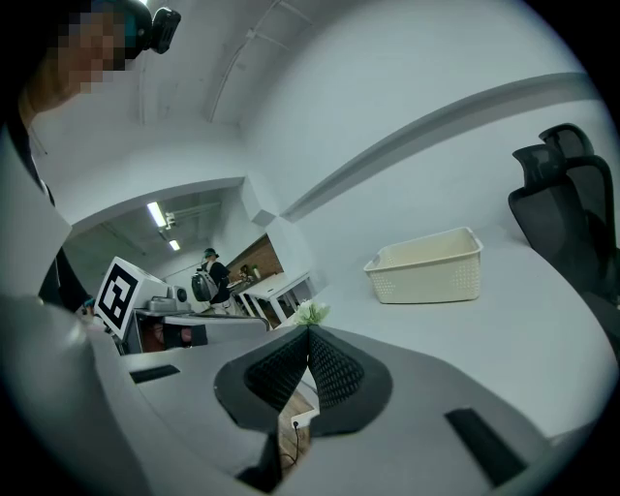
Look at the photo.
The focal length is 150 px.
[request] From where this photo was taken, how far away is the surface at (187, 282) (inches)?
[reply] Its depth is about 169.2 inches.
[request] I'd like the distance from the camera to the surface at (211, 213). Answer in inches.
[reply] That's 139.8 inches.
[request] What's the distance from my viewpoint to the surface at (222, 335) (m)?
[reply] I'd estimate 0.108 metres.
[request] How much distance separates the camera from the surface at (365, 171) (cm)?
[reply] The surface at (365, 171) sits about 104.5 centimetres away.
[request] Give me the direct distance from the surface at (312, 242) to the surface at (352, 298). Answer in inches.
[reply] That's roughly 45.9 inches.
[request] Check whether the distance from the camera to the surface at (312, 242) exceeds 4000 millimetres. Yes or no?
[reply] no
